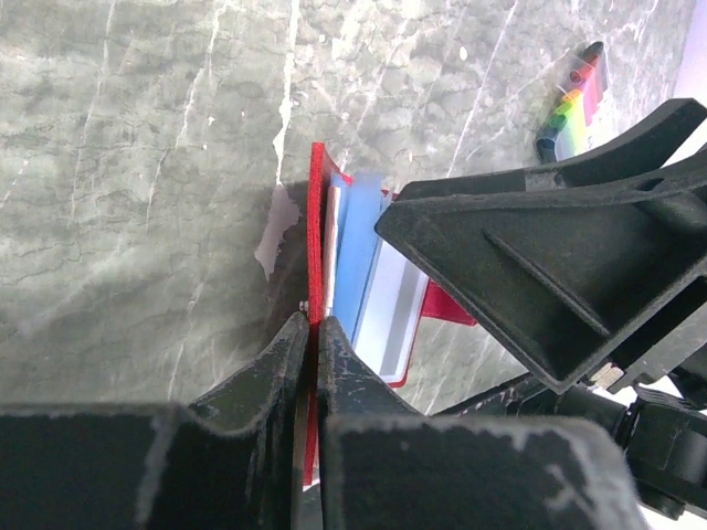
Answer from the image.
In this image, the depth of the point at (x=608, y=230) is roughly 146 millimetres.
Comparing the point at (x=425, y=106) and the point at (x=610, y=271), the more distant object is the point at (x=425, y=106).
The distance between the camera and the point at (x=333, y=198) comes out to 143 millimetres.
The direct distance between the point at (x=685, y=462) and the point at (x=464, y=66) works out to 353 millimetres.
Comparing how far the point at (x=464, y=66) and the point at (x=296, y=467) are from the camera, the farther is the point at (x=464, y=66).
